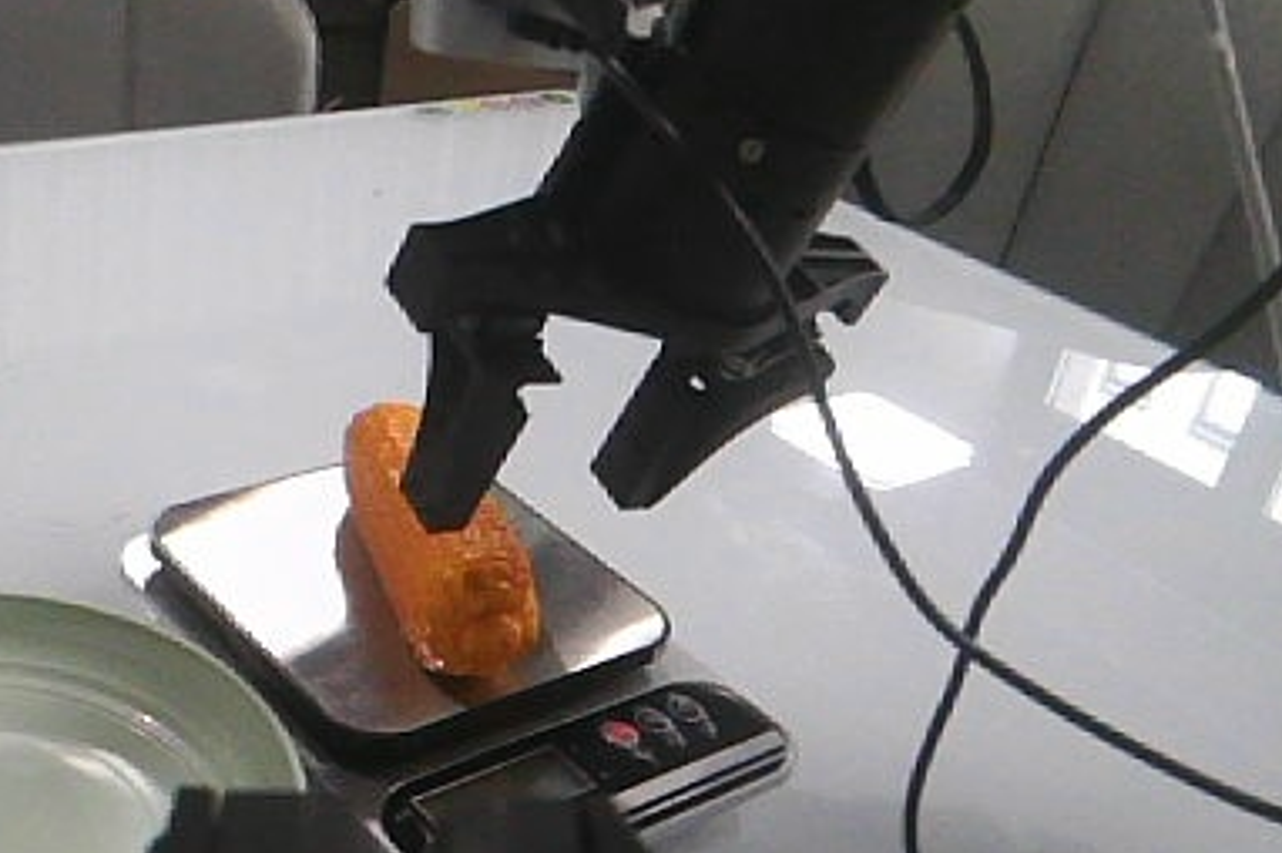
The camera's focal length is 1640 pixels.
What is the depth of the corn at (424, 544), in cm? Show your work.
True size ~ 4.3 cm
Edge pixels: (376, 569), (499, 507)
Apparent size = sqrt((499 - 376)**2 + (569 - 507)**2) = 138 px
Distance from the camera = focal length * true size / apparent size = 1640 * 4.3 / 138 = 51.1 cm
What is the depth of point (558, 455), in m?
0.718
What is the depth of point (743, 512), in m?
0.693
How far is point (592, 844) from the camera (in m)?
0.106
